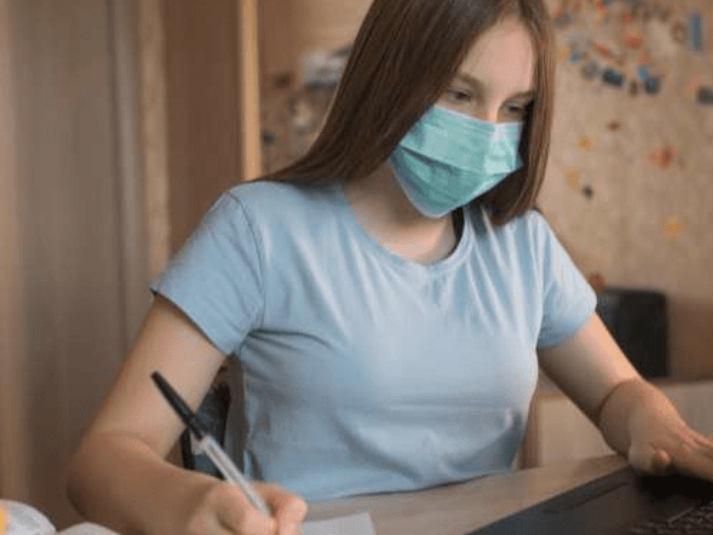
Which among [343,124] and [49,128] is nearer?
[343,124]

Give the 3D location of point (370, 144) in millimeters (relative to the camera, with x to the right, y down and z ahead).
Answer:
(16, -138, 1529)

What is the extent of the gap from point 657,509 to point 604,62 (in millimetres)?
2599

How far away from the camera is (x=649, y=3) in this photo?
374 centimetres

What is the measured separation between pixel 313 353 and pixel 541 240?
38 centimetres

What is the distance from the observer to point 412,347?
1.56 m

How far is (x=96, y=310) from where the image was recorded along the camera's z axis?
3.91 m

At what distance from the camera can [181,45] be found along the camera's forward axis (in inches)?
149

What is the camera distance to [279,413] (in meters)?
1.58

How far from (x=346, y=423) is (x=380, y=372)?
0.07m

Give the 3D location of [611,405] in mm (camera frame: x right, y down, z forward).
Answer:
(311, 168, 1653)

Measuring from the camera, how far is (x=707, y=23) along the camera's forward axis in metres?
3.79

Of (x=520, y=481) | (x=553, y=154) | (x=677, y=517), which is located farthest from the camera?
(x=553, y=154)

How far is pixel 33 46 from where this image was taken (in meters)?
3.73

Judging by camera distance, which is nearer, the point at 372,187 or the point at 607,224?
the point at 372,187

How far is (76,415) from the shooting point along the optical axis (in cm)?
387

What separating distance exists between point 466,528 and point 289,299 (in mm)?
412

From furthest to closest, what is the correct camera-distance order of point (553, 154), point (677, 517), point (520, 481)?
point (553, 154) → point (520, 481) → point (677, 517)

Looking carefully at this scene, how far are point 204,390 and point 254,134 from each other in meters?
2.02

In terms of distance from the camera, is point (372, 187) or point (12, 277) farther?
point (12, 277)

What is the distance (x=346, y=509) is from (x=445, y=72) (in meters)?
0.48

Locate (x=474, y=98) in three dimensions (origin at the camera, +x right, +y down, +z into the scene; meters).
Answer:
(0.13, -0.19, 1.50)

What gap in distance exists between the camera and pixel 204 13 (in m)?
3.64
